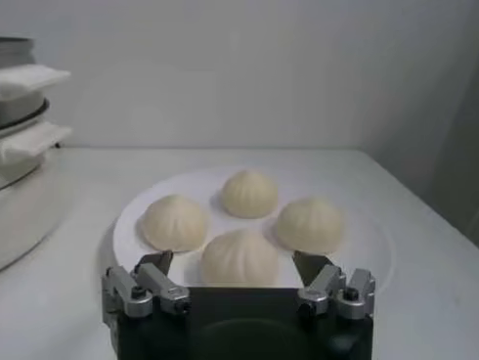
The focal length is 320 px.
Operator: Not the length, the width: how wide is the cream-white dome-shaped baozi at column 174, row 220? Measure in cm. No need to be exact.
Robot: 8 cm
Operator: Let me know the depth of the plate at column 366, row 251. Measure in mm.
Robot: 364 mm
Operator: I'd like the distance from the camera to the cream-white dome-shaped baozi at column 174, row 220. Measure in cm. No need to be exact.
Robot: 35 cm
